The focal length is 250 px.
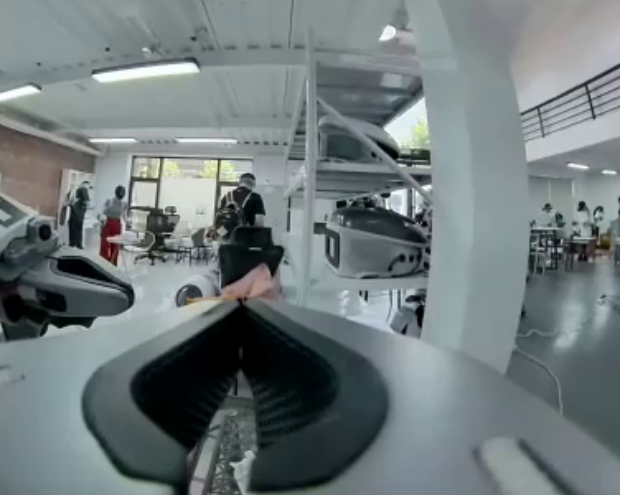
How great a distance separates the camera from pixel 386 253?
77.0cm

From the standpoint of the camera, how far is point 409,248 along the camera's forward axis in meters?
0.778

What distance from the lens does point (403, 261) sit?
0.784m

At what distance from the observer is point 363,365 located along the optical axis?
76 millimetres

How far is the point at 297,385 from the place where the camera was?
0.285ft

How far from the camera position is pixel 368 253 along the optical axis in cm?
76.6

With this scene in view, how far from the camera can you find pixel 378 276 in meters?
0.787
